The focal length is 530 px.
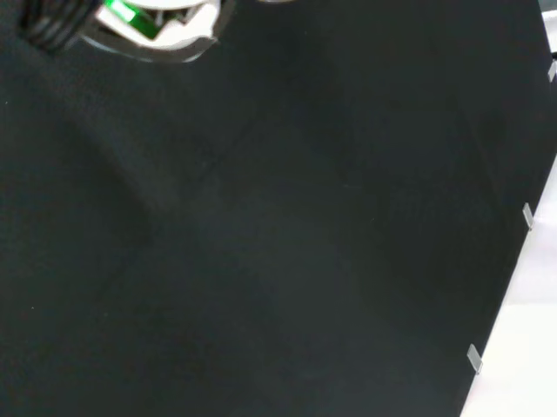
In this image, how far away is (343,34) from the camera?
0.50 m

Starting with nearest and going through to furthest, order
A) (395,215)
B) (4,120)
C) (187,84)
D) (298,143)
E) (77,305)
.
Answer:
(4,120), (77,305), (187,84), (298,143), (395,215)

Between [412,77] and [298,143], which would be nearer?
[298,143]

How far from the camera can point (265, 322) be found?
42.9 centimetres

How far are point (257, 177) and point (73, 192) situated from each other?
0.485ft

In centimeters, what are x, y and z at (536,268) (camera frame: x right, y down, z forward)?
(36.5, 8.4, 76.7)

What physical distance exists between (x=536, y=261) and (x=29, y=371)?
69.9cm

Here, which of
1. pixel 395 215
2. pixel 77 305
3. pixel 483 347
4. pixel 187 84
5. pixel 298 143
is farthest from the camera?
pixel 483 347

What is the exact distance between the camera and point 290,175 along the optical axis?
44.8cm

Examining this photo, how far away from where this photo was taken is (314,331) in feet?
1.55

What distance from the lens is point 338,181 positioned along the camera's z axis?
0.49 meters

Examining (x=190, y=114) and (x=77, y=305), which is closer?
(x=77, y=305)

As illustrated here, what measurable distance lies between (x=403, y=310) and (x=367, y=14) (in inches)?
12.20

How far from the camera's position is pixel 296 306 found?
0.46 meters

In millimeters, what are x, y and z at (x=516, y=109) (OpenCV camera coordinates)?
(348, -148, 794)

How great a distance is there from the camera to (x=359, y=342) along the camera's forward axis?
0.52 meters

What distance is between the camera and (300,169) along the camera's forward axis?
1.498ft

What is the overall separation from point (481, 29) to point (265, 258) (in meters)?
0.48

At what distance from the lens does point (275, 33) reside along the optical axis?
43.2cm

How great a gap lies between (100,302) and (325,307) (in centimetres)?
21.8

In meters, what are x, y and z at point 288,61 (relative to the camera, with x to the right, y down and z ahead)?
(0.006, -0.124, 0.444)

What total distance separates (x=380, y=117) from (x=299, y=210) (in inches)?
6.03

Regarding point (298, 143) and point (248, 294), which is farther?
point (298, 143)
